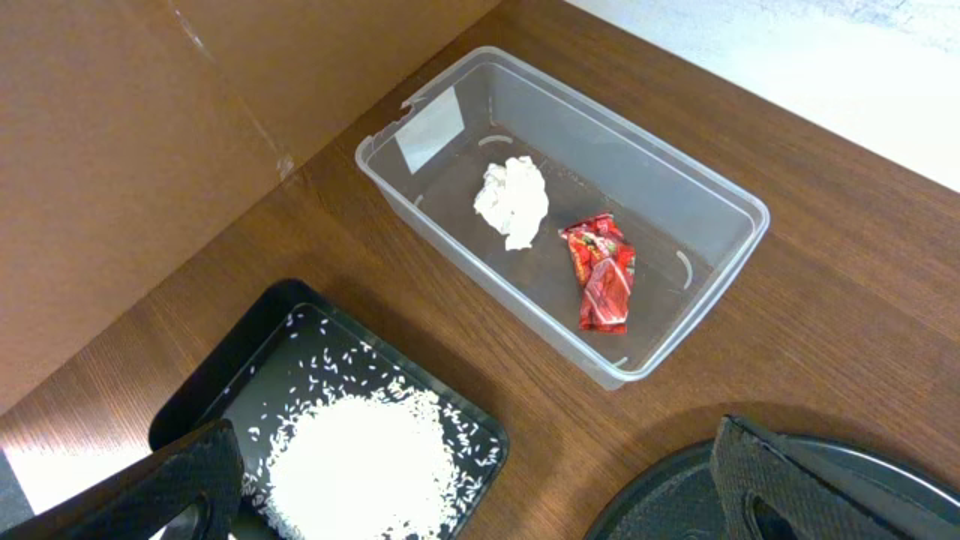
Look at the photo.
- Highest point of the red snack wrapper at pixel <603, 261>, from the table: 1.5 inches
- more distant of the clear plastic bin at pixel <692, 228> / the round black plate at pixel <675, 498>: the clear plastic bin
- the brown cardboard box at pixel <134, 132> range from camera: 16.1 inches
